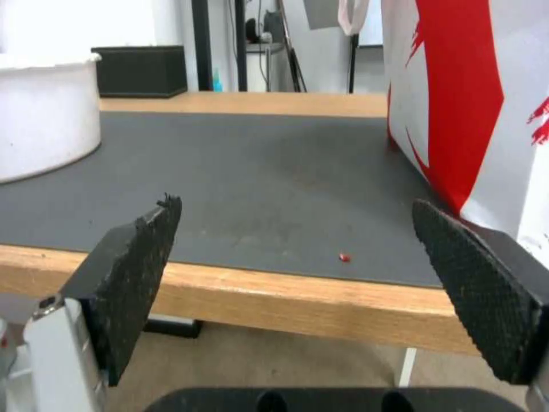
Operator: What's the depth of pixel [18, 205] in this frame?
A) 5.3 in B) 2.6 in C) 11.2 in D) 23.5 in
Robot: C)
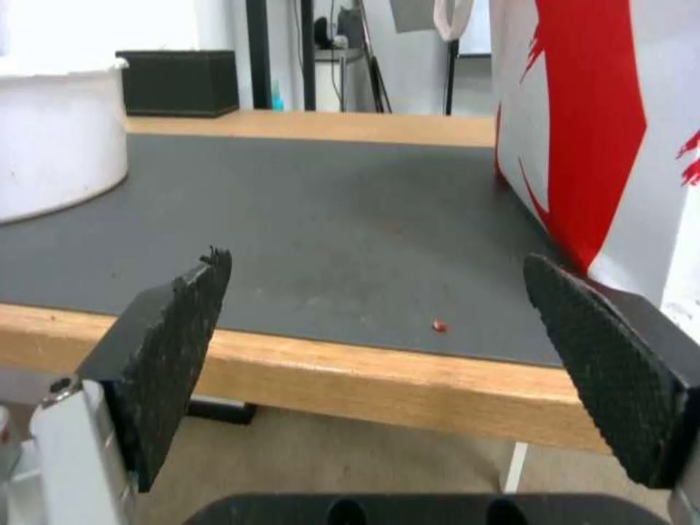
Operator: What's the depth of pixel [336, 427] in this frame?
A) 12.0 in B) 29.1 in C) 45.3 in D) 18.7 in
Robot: C)
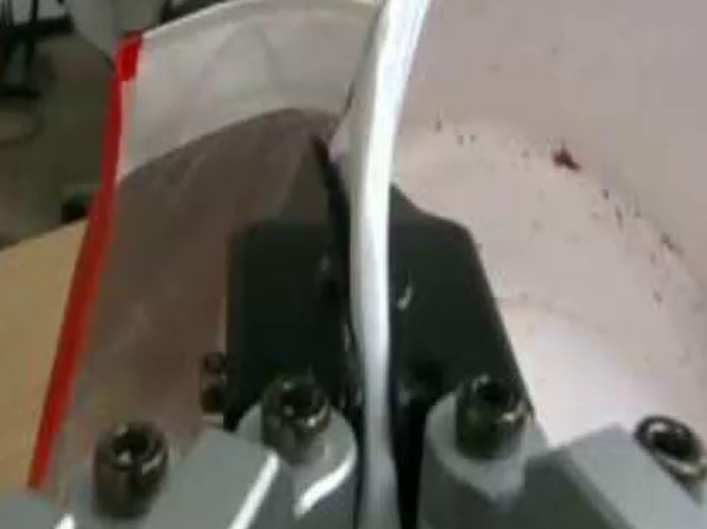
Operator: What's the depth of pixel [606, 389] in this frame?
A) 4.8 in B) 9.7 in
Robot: B)
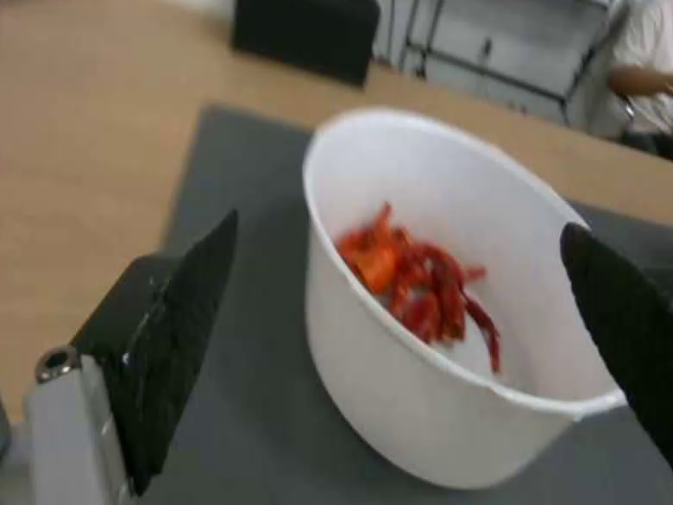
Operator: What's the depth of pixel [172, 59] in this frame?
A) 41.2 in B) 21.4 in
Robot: B)
